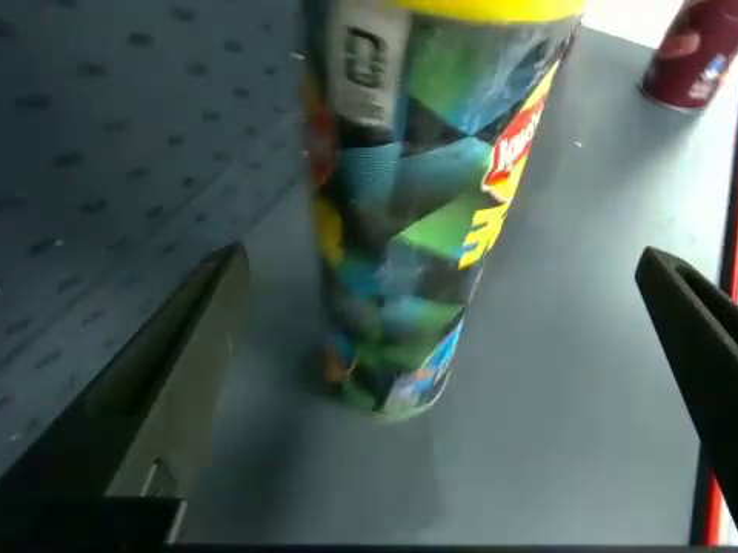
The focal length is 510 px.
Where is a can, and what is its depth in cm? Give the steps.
Position in the image: (708, 31)
Endpoints: (669, 27), (730, 62)
Size in the image = √((730 - 669)² + (62 - 27)²) = 70 px
Physical size ≈ 5.8 cm
Depth = focal length × physical size / size in the image = 510 × 5.8 / 70 = 42.3 cm
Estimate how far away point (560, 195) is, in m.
0.367
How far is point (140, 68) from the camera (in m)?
0.211
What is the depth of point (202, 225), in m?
0.283
